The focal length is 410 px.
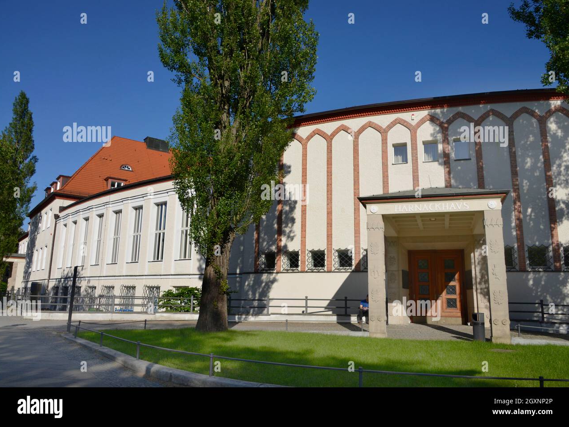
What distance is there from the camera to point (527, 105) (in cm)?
1972

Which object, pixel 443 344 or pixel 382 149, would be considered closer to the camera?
pixel 443 344

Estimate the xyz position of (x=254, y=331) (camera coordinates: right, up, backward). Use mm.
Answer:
(-1053, -4199, -14525)

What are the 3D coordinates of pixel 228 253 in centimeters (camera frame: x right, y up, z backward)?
(-199, -144, -1463)

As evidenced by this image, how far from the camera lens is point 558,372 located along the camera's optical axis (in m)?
7.57

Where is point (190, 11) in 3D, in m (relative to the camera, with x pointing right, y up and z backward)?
(-3.58, 7.65, -15.51)

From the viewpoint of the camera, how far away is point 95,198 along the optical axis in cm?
3383

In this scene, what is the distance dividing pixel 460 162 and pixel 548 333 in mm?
8702

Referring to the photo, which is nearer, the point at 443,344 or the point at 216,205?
the point at 443,344

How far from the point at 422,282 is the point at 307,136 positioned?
10156 mm

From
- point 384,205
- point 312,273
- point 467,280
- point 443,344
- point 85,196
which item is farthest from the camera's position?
point 85,196

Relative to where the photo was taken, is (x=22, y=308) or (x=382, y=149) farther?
(x=22, y=308)

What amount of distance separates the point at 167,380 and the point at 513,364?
6864 mm

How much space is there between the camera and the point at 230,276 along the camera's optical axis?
2380 cm

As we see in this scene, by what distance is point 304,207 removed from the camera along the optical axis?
22.6 meters

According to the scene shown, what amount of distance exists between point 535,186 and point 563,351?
11.2m

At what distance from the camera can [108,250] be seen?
31562mm

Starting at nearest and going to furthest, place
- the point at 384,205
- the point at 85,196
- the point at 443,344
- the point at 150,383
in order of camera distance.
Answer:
the point at 150,383 < the point at 443,344 < the point at 384,205 < the point at 85,196

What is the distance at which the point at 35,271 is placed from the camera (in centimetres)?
4387

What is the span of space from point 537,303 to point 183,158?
14934 millimetres

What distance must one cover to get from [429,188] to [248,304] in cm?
1209

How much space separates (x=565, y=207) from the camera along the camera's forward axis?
722 inches

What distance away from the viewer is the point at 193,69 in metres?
15.4
